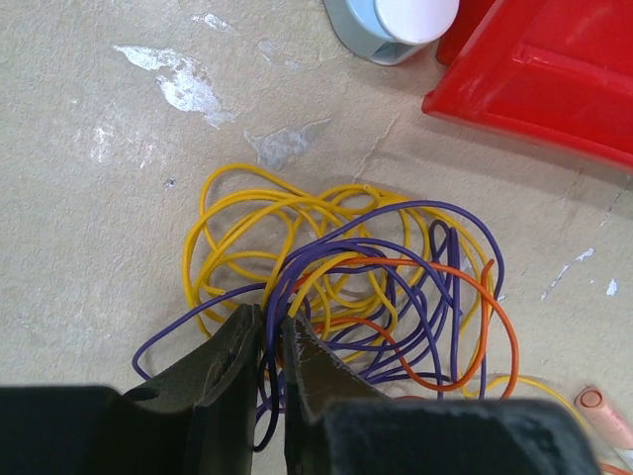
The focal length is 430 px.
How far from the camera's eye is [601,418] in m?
0.19

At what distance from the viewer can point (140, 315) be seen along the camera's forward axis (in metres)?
0.15

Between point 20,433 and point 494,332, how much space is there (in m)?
0.18

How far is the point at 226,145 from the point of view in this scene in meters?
0.15

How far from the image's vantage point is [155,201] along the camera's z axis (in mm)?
145

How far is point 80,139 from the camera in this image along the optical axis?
0.14 m

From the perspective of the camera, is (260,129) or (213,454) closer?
(213,454)

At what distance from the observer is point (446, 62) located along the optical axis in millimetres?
156

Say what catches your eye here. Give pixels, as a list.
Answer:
- cables (343, 268)

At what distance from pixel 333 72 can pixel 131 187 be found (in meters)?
0.08

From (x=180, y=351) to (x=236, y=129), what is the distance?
0.276ft

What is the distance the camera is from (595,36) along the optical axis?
169 millimetres

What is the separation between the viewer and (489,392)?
186mm

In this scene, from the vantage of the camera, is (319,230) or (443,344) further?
(443,344)

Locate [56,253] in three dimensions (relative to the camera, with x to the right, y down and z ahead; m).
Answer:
(-0.089, 0.006, 0.141)

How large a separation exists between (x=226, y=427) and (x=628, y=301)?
197 millimetres

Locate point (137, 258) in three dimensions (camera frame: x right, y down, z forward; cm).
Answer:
(-6.3, 0.8, 14.7)

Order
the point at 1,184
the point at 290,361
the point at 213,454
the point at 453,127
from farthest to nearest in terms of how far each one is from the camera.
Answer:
the point at 453,127 → the point at 1,184 → the point at 290,361 → the point at 213,454
